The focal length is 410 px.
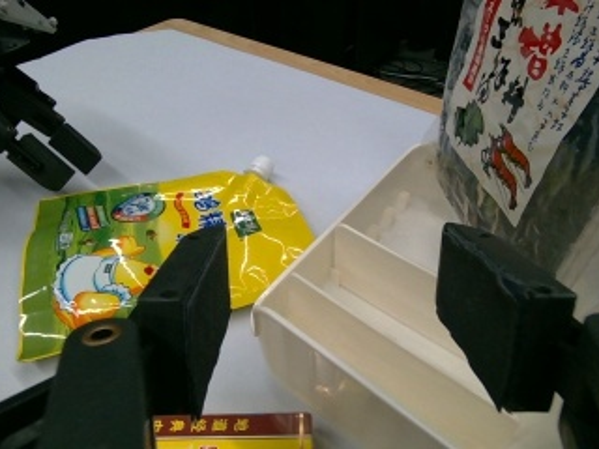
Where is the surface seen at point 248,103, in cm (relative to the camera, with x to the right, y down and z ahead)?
(-6.0, -14.1, 47.5)

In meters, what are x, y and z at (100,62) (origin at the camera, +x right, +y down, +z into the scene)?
(-0.273, -0.222, 0.554)

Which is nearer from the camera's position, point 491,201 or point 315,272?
point 491,201

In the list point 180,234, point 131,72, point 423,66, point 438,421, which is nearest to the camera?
point 438,421

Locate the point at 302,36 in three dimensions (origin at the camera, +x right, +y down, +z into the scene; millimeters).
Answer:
(12, -772, 1663)

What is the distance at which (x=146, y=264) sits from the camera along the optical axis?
11.14 inches

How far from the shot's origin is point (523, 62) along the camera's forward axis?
7.64 inches

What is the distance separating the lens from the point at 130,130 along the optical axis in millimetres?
436

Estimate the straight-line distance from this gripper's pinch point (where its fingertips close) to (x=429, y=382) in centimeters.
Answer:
11.5

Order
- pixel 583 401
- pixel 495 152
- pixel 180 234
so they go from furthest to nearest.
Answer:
pixel 180 234, pixel 495 152, pixel 583 401

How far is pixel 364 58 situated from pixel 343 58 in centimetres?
12.5

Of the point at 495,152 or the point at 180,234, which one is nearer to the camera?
the point at 495,152

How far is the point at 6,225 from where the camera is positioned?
33.7 cm

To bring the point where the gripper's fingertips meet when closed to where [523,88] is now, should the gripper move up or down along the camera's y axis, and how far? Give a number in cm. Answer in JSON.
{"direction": "up", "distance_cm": 7.2}

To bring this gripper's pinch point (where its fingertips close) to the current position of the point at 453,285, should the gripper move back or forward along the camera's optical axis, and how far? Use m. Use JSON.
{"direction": "back", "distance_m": 0.021}

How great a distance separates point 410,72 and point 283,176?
1880 mm

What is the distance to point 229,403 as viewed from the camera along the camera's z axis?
0.772 ft

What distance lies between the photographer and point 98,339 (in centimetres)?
6.5

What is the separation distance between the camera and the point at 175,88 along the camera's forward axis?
0.501 meters

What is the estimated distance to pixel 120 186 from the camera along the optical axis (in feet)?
1.217

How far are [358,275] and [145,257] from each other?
14.9 cm

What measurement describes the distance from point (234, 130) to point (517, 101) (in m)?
0.298

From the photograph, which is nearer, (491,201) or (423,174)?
(491,201)

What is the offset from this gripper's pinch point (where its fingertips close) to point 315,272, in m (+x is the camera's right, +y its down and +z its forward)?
(0.001, 0.024, 0.146)

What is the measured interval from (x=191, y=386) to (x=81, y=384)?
2.1 cm

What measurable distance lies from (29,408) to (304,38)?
1.792m

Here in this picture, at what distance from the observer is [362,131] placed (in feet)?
1.422
